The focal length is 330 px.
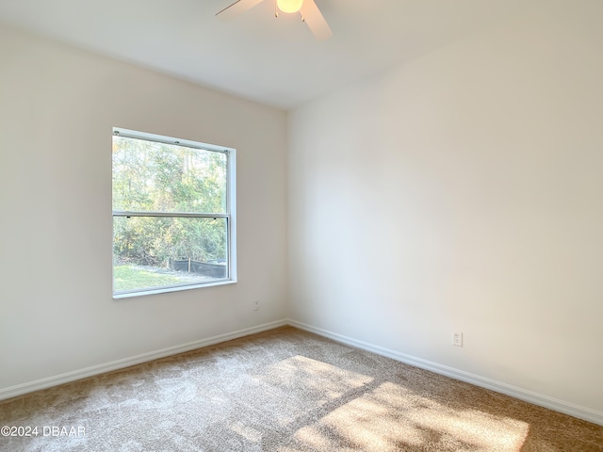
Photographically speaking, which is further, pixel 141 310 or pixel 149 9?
pixel 141 310

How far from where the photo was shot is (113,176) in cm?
295

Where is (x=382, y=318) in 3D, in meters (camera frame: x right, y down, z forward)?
(0.77, 0.89, 3.17)

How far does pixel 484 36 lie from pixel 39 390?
14.0ft

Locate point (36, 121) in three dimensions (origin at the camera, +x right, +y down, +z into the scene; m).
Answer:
(-2.01, -0.79, 2.51)

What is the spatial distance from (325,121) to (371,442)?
3.00 metres

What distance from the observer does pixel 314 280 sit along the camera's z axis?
3.85 metres

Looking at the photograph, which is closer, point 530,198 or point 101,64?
point 530,198

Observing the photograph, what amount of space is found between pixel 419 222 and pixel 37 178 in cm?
307

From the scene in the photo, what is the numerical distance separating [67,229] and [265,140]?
7.29 feet

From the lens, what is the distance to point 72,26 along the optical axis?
2393 mm

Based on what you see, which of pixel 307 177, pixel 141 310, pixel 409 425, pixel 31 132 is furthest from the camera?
pixel 307 177

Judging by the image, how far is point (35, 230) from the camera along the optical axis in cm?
250

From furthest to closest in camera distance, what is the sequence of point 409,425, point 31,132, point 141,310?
1. point 141,310
2. point 31,132
3. point 409,425

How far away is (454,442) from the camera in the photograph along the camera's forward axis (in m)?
1.88

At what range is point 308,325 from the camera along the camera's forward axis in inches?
154

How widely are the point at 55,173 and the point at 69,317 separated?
114 cm

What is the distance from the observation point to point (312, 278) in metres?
3.88

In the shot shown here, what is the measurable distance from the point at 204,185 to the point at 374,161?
5.91 ft

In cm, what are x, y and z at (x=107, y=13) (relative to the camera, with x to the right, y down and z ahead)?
(-131, -144, 225)

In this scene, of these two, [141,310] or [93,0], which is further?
[141,310]

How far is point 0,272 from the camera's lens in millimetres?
2369

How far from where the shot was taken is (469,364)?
2.58 m
